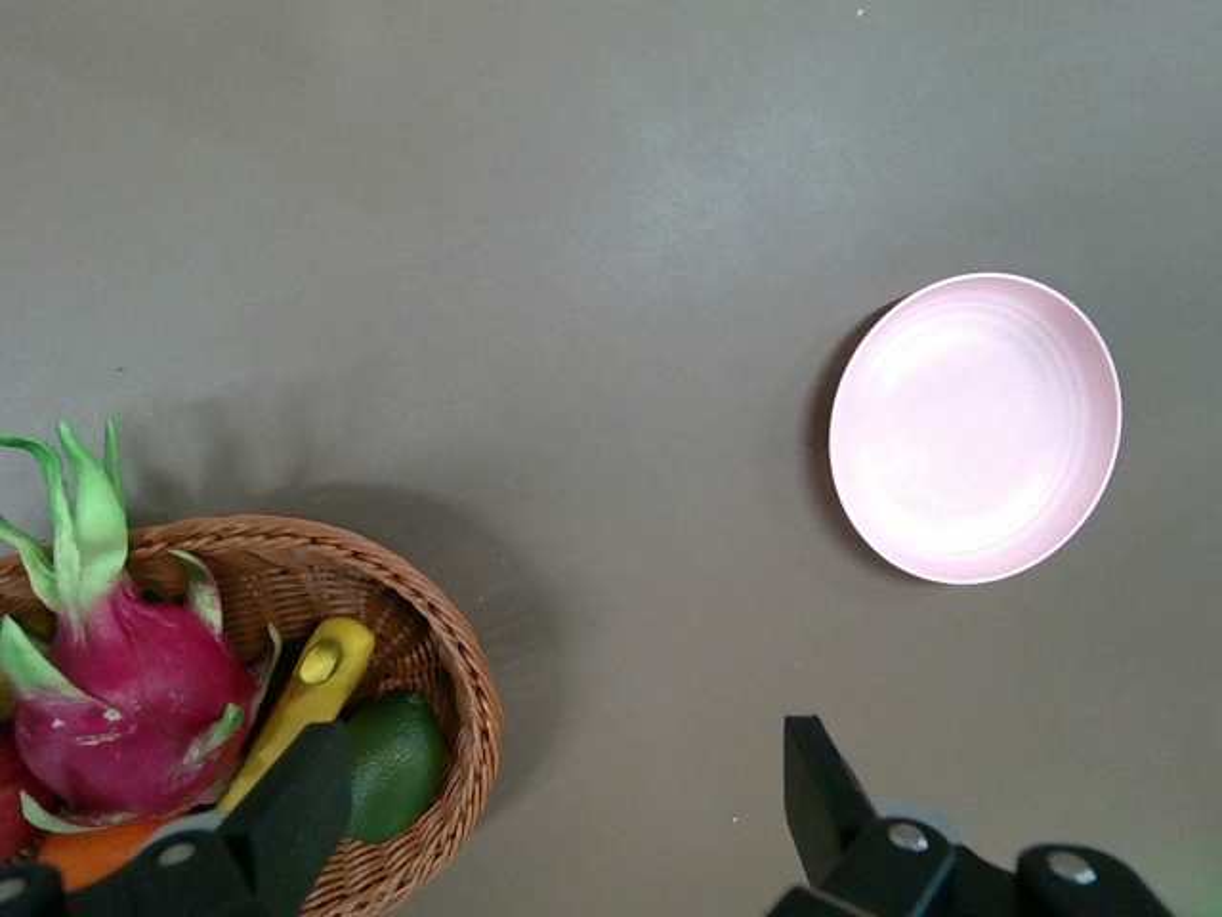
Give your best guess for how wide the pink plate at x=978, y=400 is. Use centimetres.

Approx. 19.7 cm

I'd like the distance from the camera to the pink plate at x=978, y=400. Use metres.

Approx. 0.476 m

